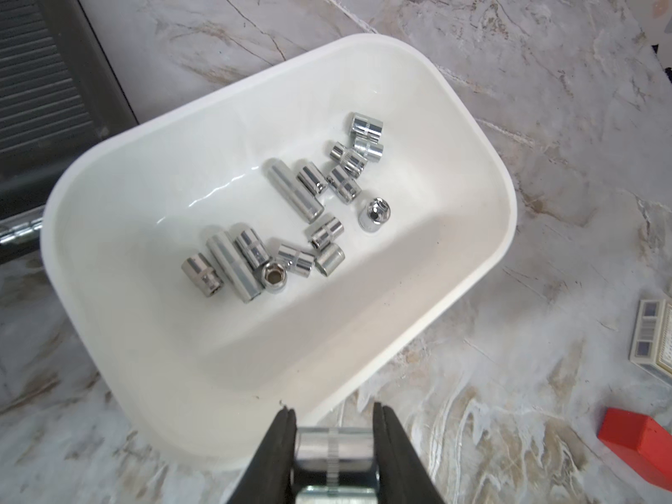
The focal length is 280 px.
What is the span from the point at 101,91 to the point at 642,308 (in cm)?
44.1

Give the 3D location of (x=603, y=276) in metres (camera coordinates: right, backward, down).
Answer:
(0.251, -0.264, 0.021)

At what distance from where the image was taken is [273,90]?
6.76 inches

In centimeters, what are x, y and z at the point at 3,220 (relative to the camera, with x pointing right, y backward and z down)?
(-16.3, -13.9, -1.5)

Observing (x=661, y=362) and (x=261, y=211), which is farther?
(x=661, y=362)

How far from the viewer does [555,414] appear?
22.4 cm

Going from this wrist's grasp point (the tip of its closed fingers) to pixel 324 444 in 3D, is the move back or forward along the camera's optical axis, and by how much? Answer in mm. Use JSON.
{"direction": "back", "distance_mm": 18}

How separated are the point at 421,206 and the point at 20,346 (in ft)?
0.934

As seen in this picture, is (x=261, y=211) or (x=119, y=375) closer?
(x=119, y=375)

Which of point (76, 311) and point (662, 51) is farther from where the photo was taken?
point (662, 51)

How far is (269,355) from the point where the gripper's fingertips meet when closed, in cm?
10.8

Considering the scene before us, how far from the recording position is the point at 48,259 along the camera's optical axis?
0.125 m

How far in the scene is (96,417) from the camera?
168 millimetres

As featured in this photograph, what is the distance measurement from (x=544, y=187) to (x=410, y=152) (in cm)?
14.6

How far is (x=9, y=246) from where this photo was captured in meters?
0.155

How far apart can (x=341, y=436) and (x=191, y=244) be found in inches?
6.49

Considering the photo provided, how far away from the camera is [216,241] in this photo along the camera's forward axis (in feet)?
0.627

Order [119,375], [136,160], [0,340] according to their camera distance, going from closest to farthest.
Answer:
[119,375], [136,160], [0,340]

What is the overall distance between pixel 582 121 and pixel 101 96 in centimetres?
41.4

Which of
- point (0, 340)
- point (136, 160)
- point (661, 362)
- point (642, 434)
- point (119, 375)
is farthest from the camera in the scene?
point (661, 362)

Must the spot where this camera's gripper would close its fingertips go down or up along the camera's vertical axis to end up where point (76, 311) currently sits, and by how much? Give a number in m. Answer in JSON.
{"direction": "up", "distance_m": 0.029}

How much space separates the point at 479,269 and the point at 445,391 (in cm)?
10.2

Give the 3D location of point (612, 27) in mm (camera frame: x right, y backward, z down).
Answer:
(327, -345, -248)

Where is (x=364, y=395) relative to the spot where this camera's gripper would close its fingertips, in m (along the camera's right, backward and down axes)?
(0.021, -0.107, 0.043)

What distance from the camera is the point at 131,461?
0.166 metres

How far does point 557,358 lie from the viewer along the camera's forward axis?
0.774 feet

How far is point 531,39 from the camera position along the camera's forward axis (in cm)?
31.4
